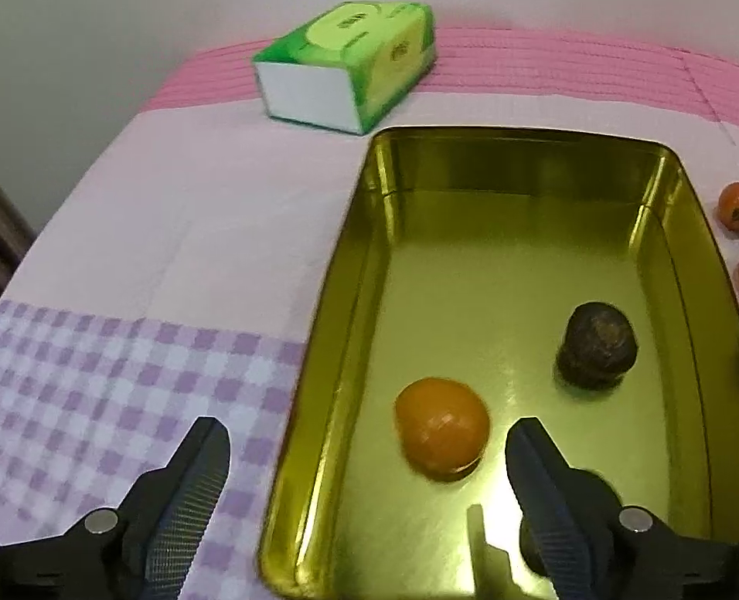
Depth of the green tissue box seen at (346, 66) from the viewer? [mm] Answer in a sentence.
The green tissue box seen at (346, 66) appears at a camera distance of 300 mm.
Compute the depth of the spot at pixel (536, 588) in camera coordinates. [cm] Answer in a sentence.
Looking through the camera, the spot at pixel (536, 588) is about 15.4 cm away.
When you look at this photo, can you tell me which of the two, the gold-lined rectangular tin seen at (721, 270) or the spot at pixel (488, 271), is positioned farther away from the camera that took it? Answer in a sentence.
Comparing the gold-lined rectangular tin seen at (721, 270) with the spot at pixel (488, 271), the object at greater depth is the spot at pixel (488, 271).
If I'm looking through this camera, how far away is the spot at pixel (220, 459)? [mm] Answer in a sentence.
The camera sees the spot at pixel (220, 459) at a depth of 105 mm.
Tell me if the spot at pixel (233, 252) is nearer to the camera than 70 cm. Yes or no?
Yes.
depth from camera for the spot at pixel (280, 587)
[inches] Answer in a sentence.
The distance between the lens and the spot at pixel (280, 587) is 5.1 in.
